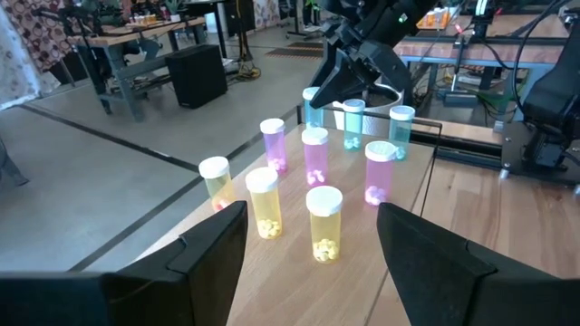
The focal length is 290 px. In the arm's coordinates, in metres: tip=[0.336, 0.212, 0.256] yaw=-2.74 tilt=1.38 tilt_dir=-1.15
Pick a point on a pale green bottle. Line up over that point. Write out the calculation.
Pale green bottle: pixel (314, 119)
Where the gripper would land: below the image
Error right in the image ~ 0.011 m
Error up in the image ~ 0.295 m
Image right, in the arm's axes = (cos(yaw), sin(yaw)) = (cos(-2.74), sin(-2.74)) = (-0.920, -0.391)
Image up, in the arm's axes = (-sin(yaw), cos(yaw)) = (0.391, -0.920)
Move = error right * image right + error up * image up = 0.011 * (-0.920, -0.391) + 0.295 * (0.391, -0.920) = (0.105, -0.276) m
New position = tip + move = (0.336, 0.212) + (0.105, -0.276) = (0.441, -0.064) m
Length of the move = sqrt(0.105**2 + (-0.276)**2) = 0.295 m
Already lined up (within 0.02 m)? 0.295 >= 0.02, so no
